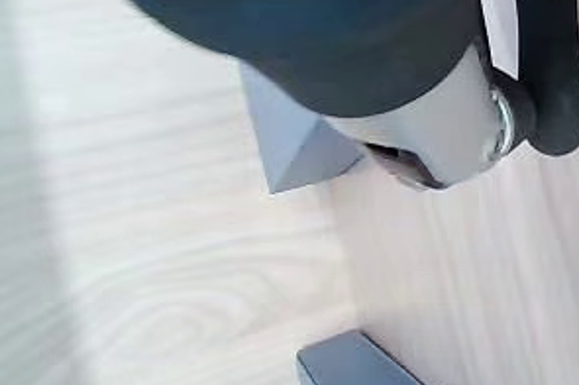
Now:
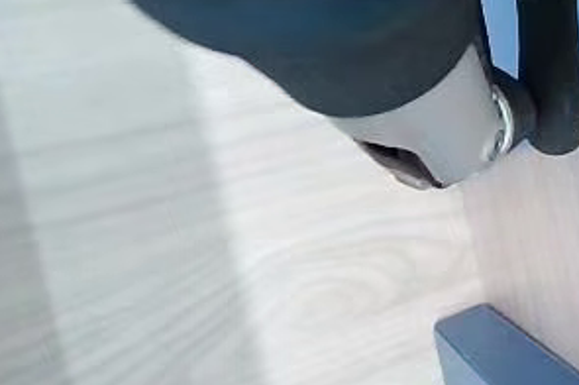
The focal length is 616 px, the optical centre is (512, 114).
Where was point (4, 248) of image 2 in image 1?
out of view
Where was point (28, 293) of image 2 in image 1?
out of view
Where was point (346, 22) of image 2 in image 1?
on the gripper
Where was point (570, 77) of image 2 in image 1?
on the gripper
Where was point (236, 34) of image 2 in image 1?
on the gripper
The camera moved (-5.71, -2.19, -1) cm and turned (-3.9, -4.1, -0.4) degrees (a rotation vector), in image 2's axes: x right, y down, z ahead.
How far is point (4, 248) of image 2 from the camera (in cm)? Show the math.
Match in image 1: out of view, so can't triangulate
Depth by eye ≈ 34.2 cm
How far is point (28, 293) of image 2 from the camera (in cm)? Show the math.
Match in image 1: out of view, so can't triangulate
Depth by eye ≈ 34.3 cm
